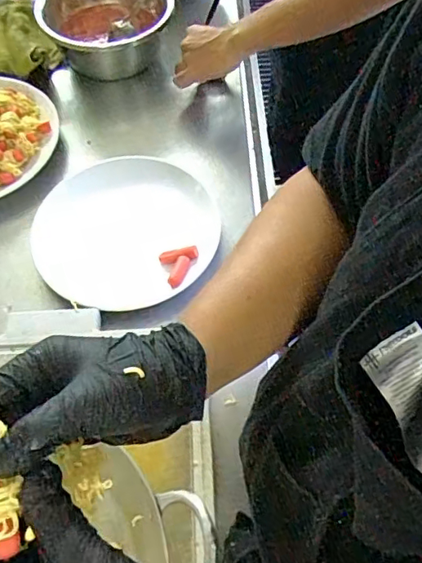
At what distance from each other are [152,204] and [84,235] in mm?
95

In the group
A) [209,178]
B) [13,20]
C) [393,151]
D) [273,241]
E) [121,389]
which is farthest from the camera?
[13,20]

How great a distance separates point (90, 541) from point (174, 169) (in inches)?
20.98

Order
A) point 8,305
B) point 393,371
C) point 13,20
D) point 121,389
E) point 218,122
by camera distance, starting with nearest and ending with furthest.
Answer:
point 393,371
point 121,389
point 8,305
point 218,122
point 13,20

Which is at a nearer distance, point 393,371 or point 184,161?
point 393,371

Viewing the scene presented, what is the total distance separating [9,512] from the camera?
255mm

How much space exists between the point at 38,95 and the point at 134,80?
152 mm

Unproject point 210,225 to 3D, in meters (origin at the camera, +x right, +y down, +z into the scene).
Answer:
(-0.001, -0.074, 0.678)

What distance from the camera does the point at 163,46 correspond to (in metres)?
0.80

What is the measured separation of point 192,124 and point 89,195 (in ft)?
0.70

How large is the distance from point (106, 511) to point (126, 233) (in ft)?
1.05

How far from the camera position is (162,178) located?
69.9 cm

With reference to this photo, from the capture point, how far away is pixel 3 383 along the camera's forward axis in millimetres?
284

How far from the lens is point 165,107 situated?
804mm

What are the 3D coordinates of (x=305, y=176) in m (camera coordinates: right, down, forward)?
(0.075, -0.084, 0.413)

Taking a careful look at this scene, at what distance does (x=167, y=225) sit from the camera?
26.07 inches

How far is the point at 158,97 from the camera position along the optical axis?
0.82 metres

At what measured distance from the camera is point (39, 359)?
292 mm

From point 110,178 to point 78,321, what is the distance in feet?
0.69

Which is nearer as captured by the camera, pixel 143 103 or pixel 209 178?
pixel 209 178

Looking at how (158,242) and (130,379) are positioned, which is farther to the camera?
(158,242)

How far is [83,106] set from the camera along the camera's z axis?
2.612ft

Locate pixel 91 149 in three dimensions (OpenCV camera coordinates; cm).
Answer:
(-17.5, -19.5, 75.9)
